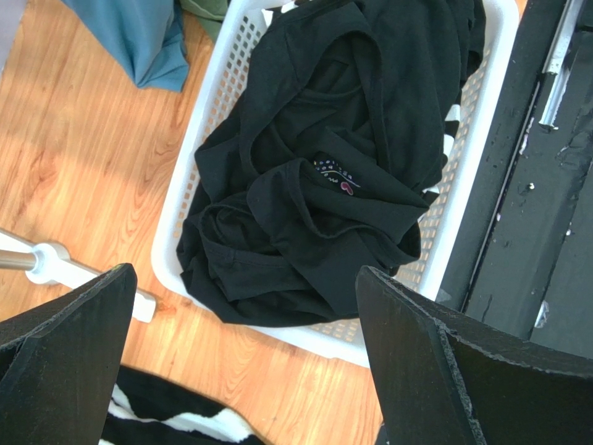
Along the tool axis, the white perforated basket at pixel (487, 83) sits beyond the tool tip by 23 cm.
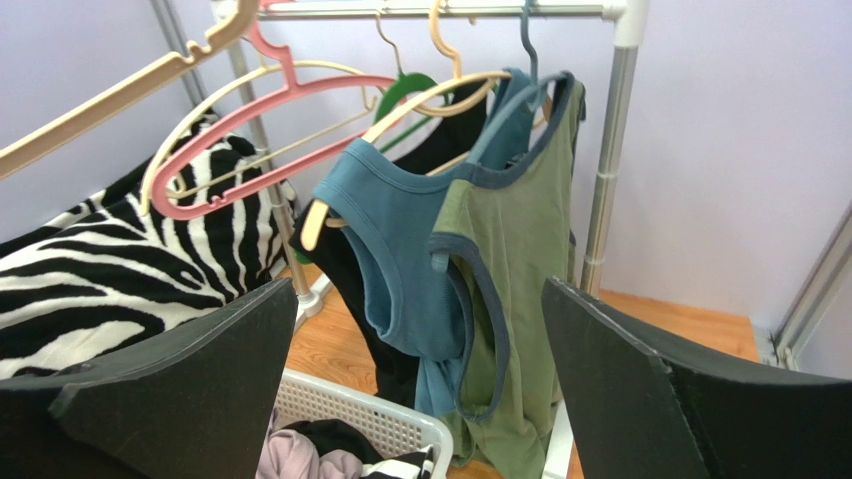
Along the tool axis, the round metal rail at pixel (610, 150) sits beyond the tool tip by 27 cm.
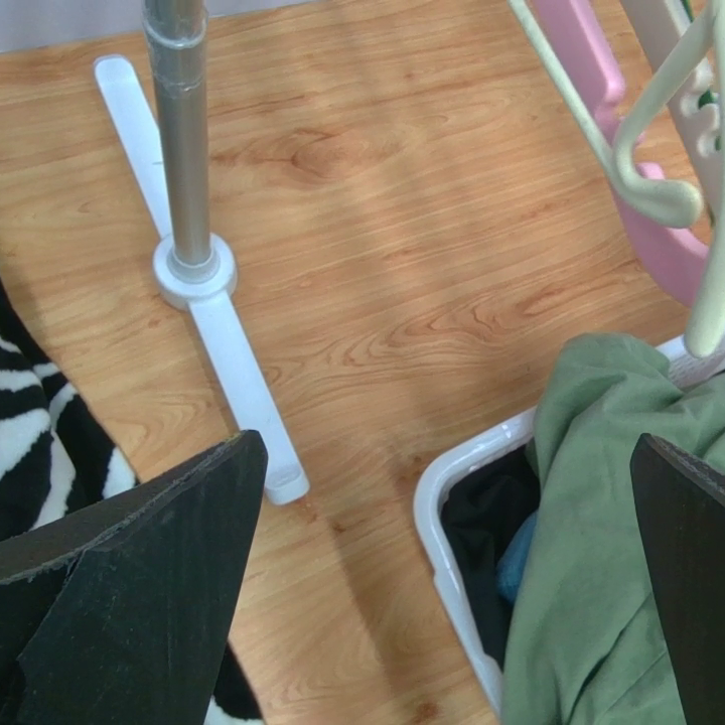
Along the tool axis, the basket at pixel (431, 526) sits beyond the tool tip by 10 cm.
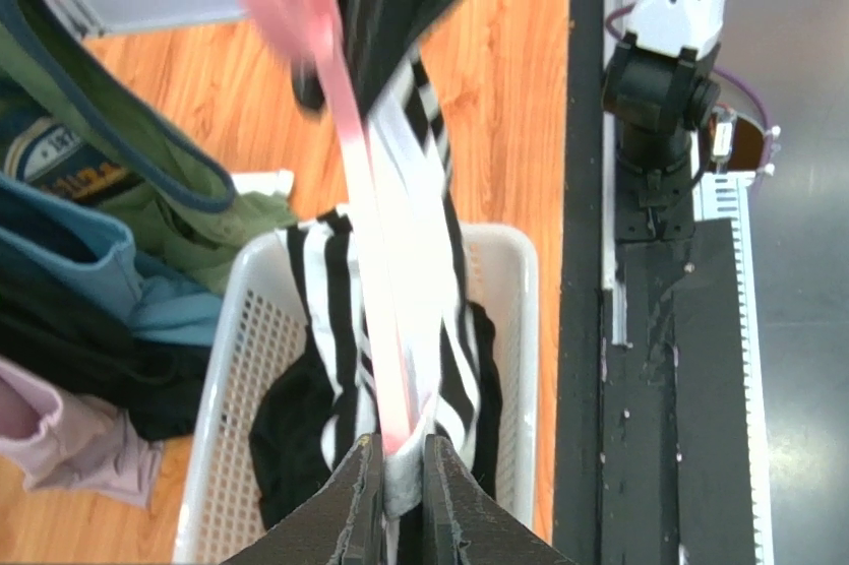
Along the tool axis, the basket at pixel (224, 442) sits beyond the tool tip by 22 cm.
